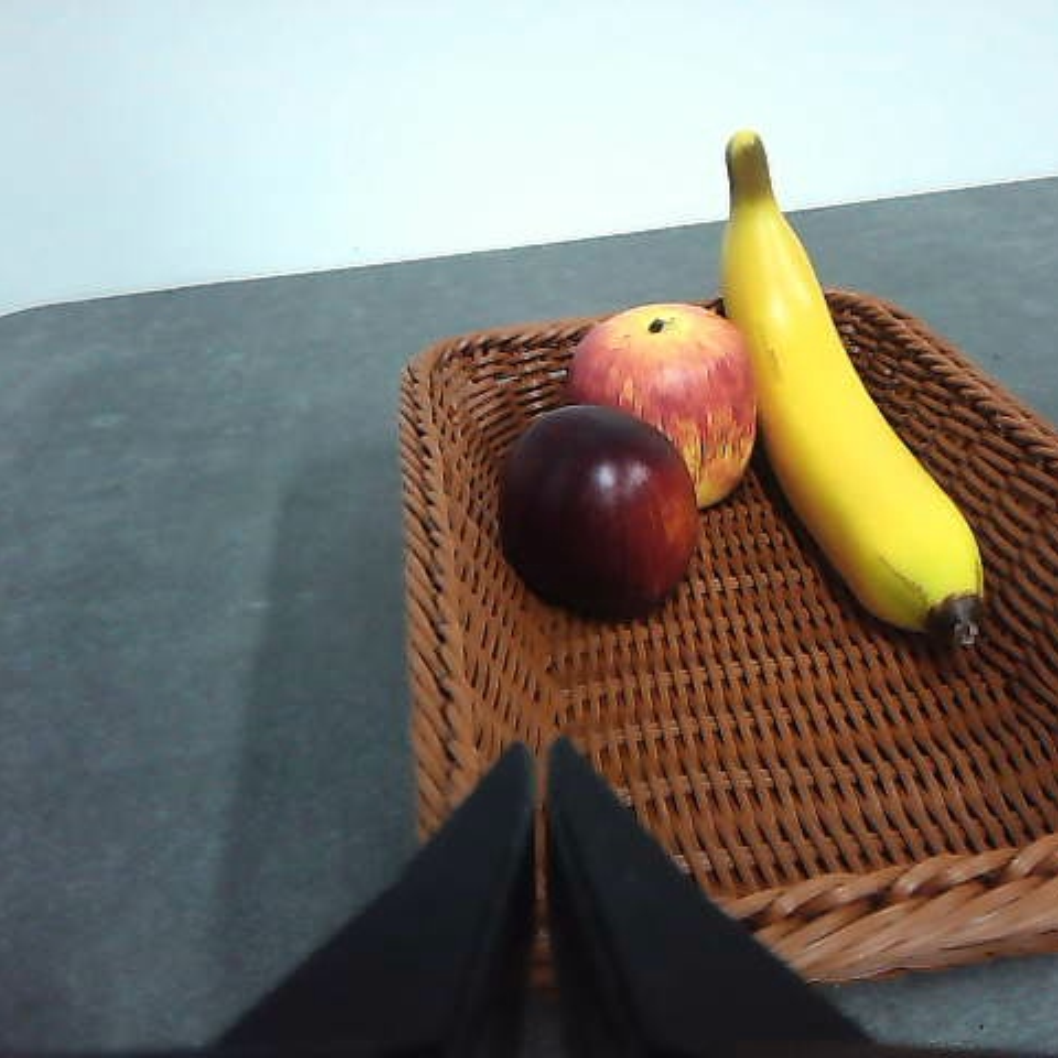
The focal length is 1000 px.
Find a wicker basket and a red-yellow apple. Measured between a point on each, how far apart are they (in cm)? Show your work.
Wicker basket: at (746, 728), depth ≈ 28.1 cm
Red-yellow apple: at (668, 386), depth ≈ 33.7 cm
Gap in the image plane ≈ 10.5 cm
Depth gap = 33.7 - 28.1 = 5.6 cm
Distance = √(gap in the image plane² + depth gap²) = √(10.5² + 5.6²) = 11.9 cm
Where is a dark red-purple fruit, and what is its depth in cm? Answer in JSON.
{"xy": [600, 505], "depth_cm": 29.6}
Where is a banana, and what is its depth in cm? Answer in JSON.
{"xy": [836, 430], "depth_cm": 33.4}
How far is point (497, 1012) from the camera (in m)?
0.090
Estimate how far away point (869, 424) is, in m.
0.335
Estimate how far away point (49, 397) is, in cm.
54.1
